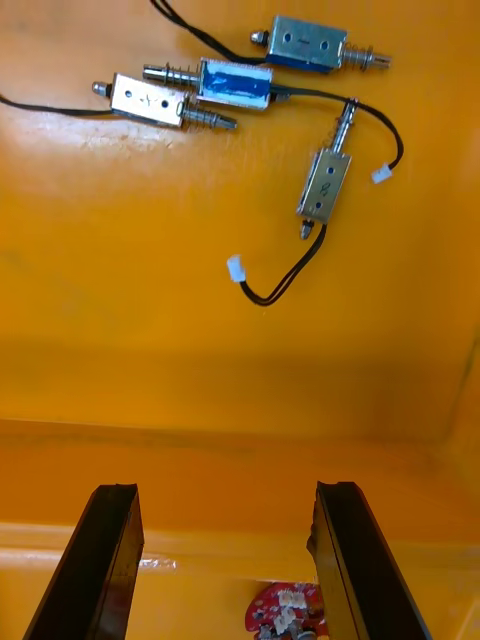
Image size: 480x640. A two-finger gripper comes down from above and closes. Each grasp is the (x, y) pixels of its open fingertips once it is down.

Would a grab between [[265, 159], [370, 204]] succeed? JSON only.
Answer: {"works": true}

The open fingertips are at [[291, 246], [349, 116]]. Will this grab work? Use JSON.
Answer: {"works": true}

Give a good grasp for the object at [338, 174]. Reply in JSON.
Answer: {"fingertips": [[281, 172], [355, 197]]}

